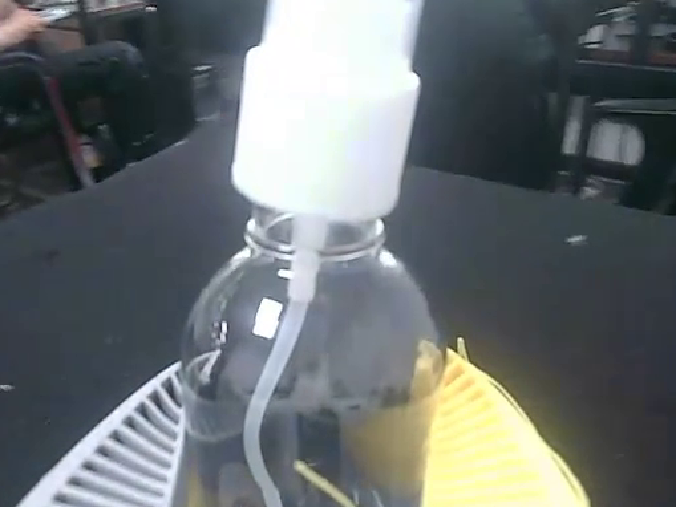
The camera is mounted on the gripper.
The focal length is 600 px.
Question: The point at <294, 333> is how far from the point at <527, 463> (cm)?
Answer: 4.1

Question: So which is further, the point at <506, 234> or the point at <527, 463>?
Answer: point at <506, 234>

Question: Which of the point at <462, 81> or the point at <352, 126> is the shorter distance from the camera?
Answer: point at <352, 126>

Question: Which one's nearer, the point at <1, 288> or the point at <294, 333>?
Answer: point at <294, 333>

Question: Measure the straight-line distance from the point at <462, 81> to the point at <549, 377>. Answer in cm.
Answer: 56.1

